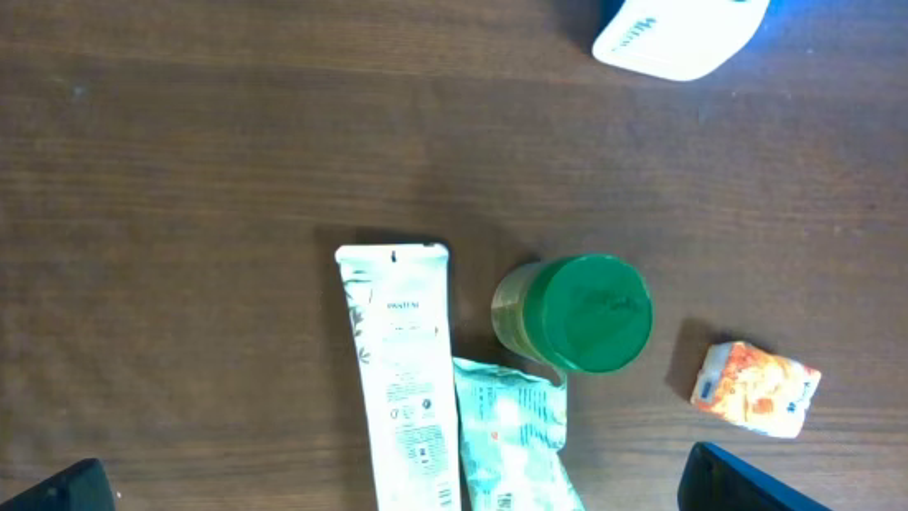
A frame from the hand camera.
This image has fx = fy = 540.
<question>Across the image, toward the orange-red packet, which way does the green-lidded jar need to go? Left or right?</question>
<answer>right</answer>
<question>Is the white tube beyond a 30 cm straight-line reach from the fingertips of the gripper?</question>
<answer>no</answer>
<question>In the image, is the orange-red packet up or down from the white tube?</question>
<answer>down</answer>
<question>Which way in the image, up or down, should the robot move the orange-red packet to put it at the green-lidded jar?</question>
<answer>up</answer>
